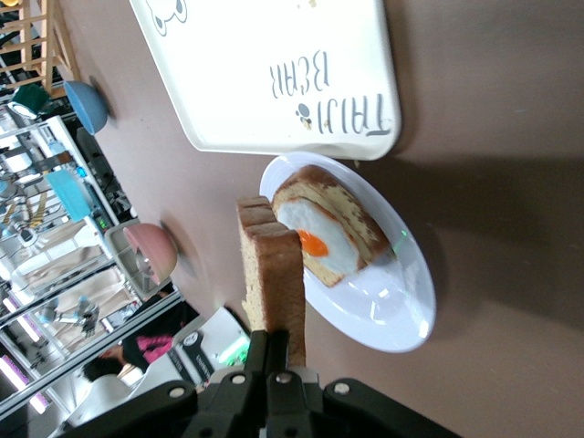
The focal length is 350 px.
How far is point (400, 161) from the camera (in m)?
0.271
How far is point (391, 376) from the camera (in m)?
0.446
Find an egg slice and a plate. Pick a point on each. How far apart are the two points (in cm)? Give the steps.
Egg slice: pixel (325, 241), depth ≈ 31.3 cm
Plate: pixel (381, 306), depth ≈ 35.1 cm
Gap in the image plane ≈ 9.0 cm
Depth gap = 35.1 - 31.3 = 3.8 cm
Distance = √(gap in the image plane² + depth gap²) = √(9.0² + 3.8²) = 9.8 cm
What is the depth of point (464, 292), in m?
0.286
